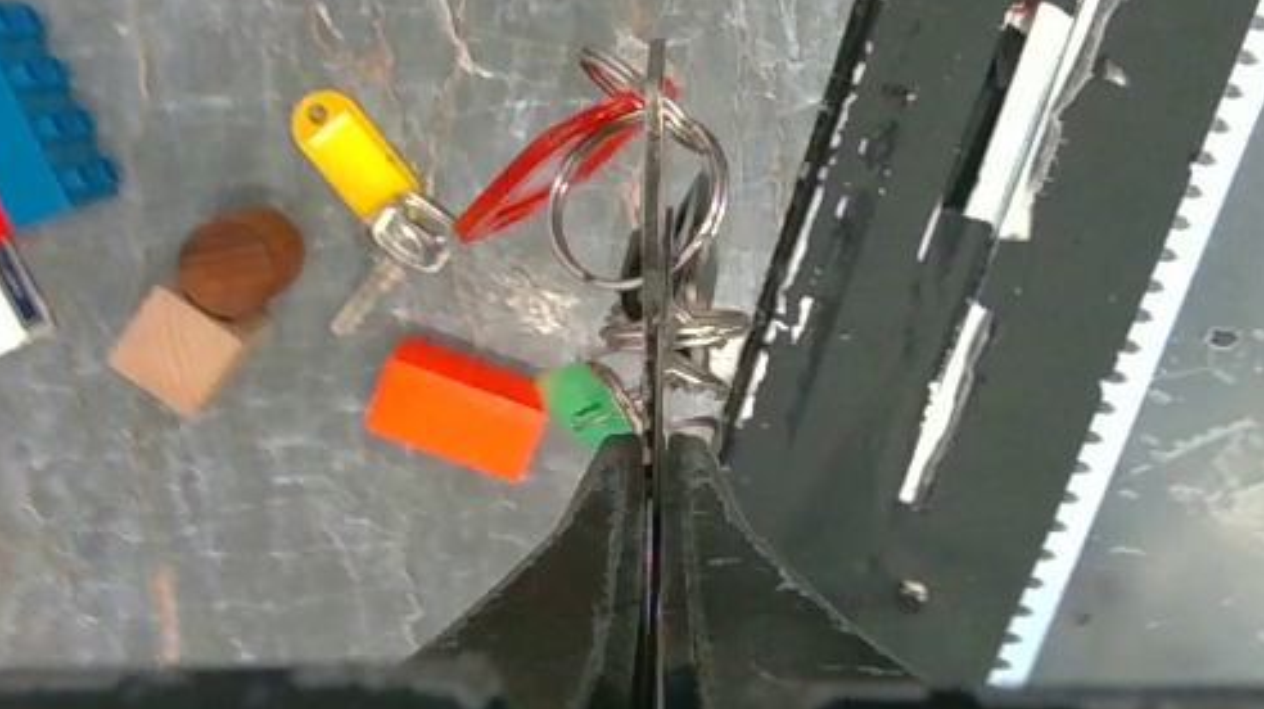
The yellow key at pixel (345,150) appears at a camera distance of 13.4 inches.
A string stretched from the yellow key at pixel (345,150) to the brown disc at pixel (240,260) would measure 1.8 inches.
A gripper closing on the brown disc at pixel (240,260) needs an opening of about 1.5 inches.
